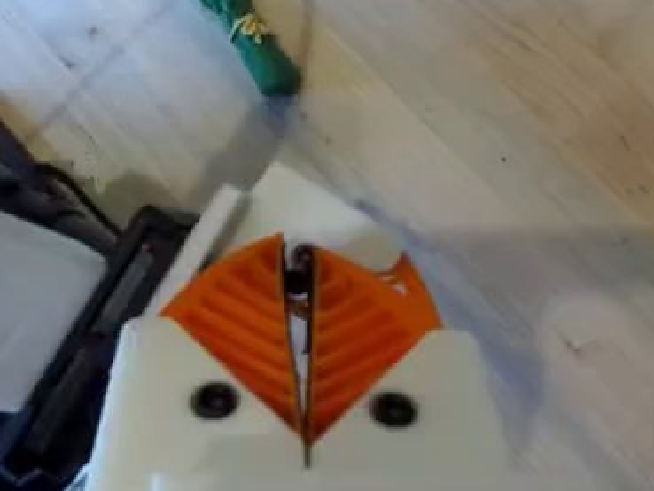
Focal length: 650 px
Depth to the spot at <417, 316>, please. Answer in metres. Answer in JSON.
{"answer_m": 0.168}
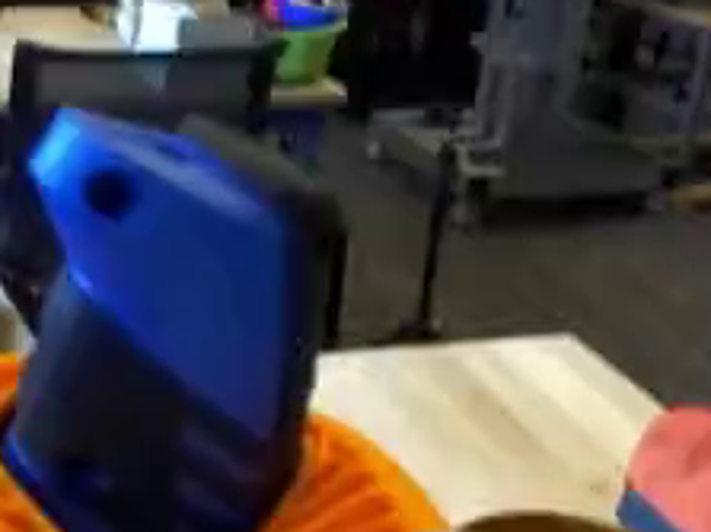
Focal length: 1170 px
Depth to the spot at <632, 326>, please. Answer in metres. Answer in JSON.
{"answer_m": 3.583}
